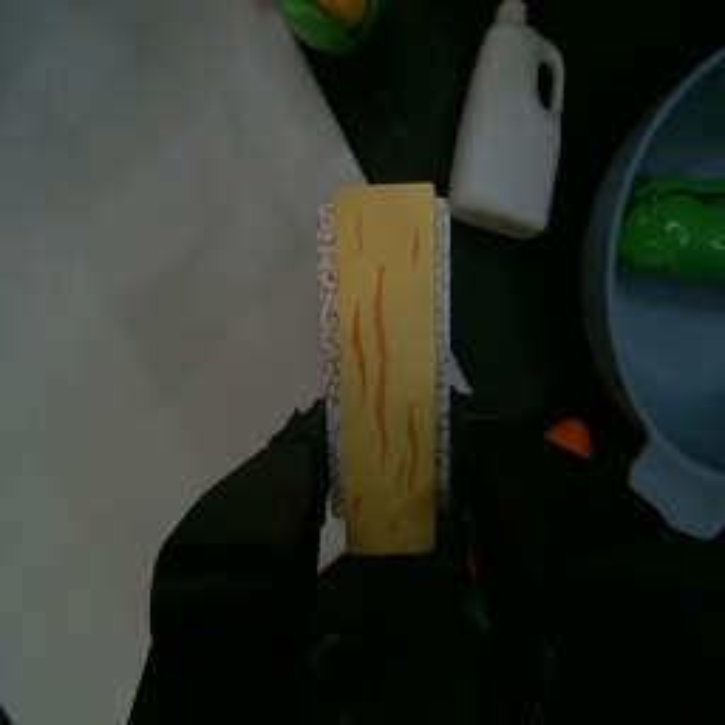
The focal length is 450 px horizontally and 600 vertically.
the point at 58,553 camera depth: 0.21 m
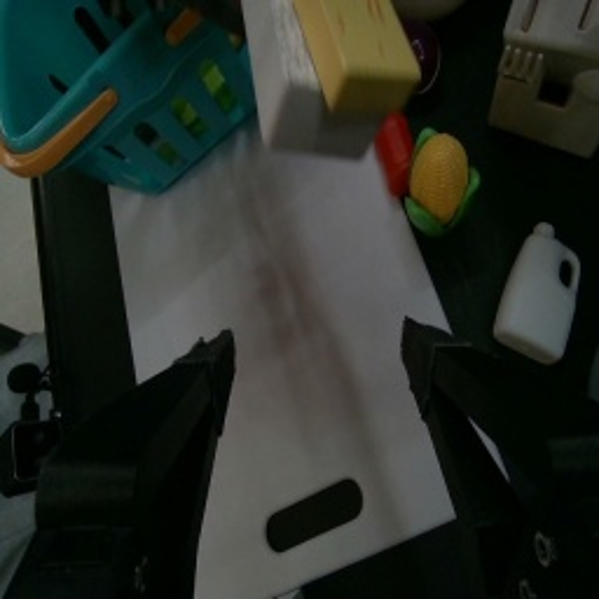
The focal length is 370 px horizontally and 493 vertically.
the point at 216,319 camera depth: 0.33 m
